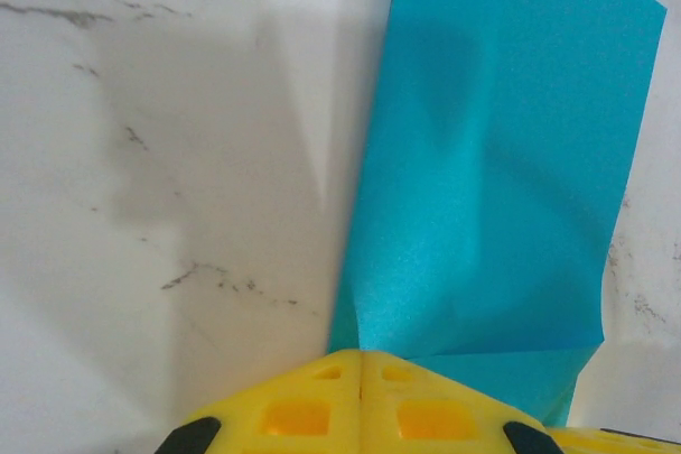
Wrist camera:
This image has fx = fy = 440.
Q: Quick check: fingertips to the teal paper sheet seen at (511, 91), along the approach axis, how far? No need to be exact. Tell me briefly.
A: Estimated 4 centimeters.
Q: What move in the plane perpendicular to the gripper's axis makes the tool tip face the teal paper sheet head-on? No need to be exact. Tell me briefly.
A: Just 3 centimeters to the right and 5 centimeters up.
